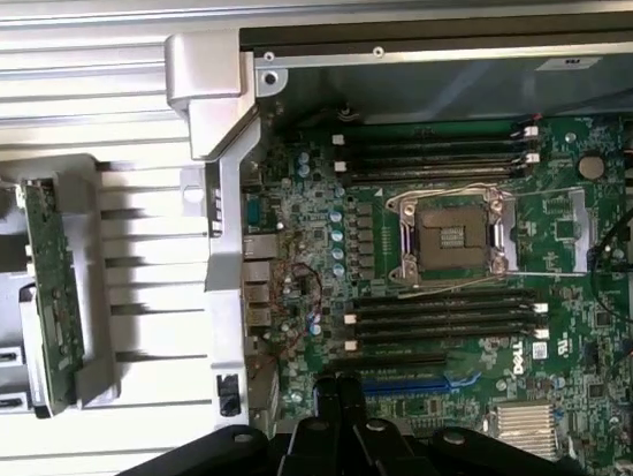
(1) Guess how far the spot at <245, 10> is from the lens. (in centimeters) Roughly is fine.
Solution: I'd estimate 37 centimeters.
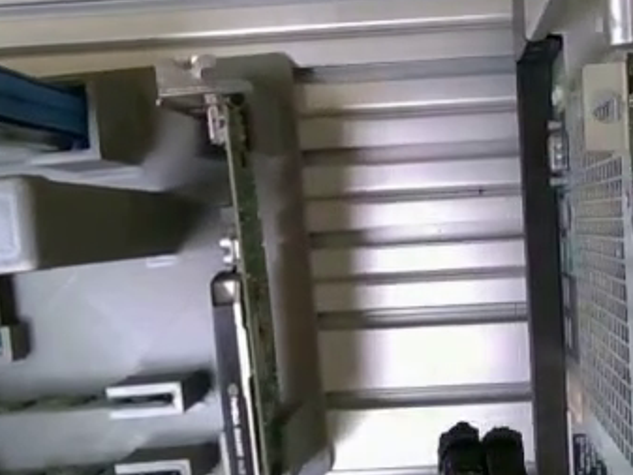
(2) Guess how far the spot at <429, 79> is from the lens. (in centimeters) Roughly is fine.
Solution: I'd estimate 35 centimeters.
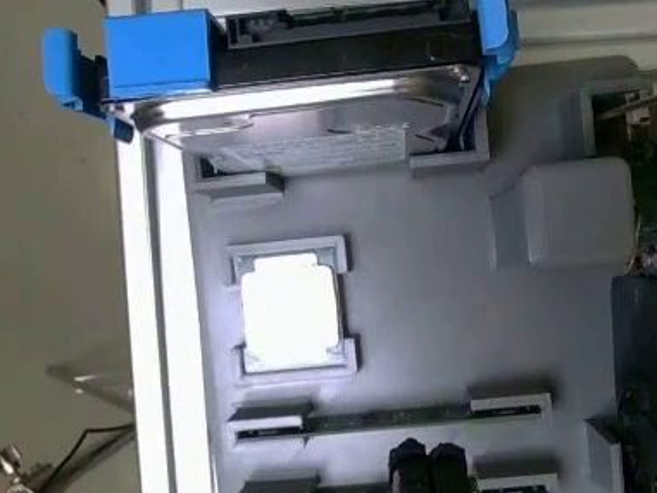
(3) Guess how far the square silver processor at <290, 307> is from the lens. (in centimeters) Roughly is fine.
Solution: I'd estimate 31 centimeters.
